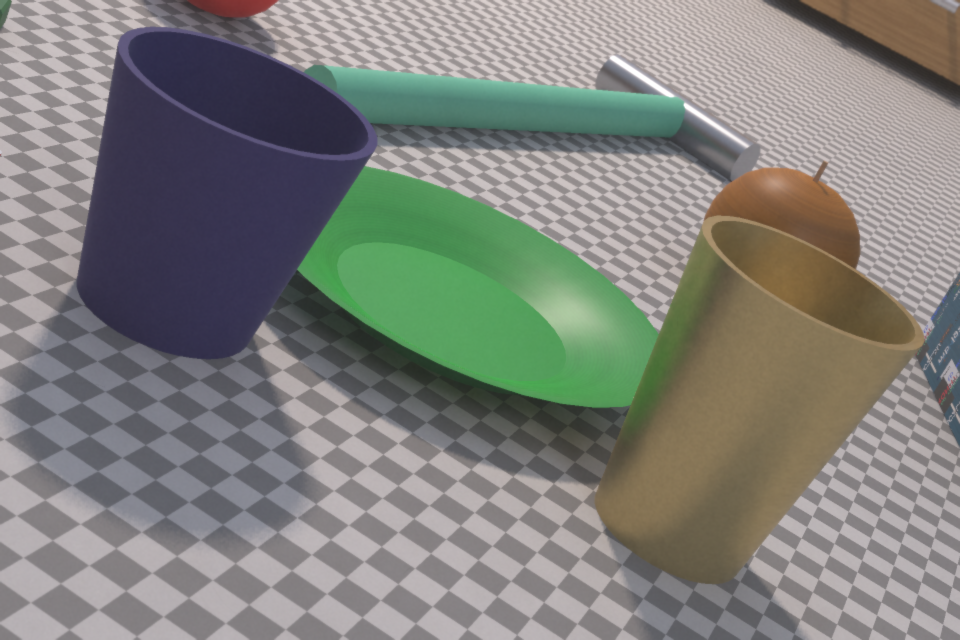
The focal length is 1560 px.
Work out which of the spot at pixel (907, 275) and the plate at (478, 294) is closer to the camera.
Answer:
The plate at (478, 294)
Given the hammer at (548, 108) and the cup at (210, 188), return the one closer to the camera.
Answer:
The cup
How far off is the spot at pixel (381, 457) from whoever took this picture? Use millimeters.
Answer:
466 mm
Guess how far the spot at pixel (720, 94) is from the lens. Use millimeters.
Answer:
1126 mm
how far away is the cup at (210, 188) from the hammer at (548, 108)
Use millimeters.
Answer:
406 mm
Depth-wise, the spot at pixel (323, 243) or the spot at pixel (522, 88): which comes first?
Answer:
The spot at pixel (323, 243)
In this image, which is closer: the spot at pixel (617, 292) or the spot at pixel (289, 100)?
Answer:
The spot at pixel (289, 100)
